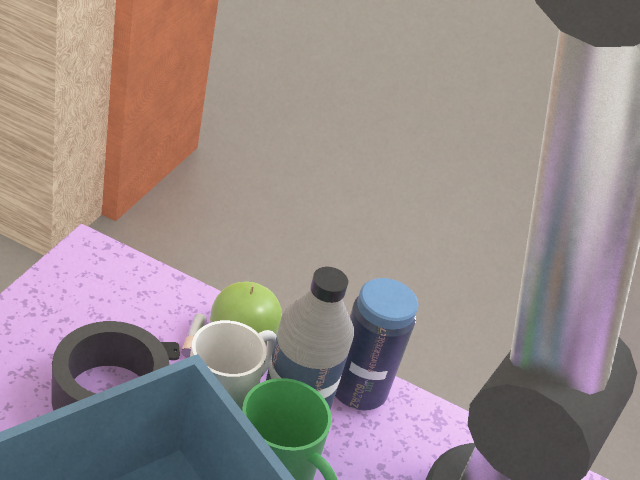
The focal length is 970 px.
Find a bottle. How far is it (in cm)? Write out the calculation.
Position in the image: (315, 335)
Edges: (300, 381), (336, 268)
Span in the image = sqrt((336 - 300)^2 + (381 - 268)^2) = 119 px
Actual span ≈ 10.6 cm
Distance = focal length * actual span / span in the image = 970 * 10.6 / 119 = 86.4 cm
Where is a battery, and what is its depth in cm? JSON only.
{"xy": [192, 330], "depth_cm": 97.6}
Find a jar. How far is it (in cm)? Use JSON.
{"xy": [377, 342], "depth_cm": 88.9}
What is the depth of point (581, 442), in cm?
70.9
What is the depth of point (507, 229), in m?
2.420
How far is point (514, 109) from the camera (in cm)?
286.8
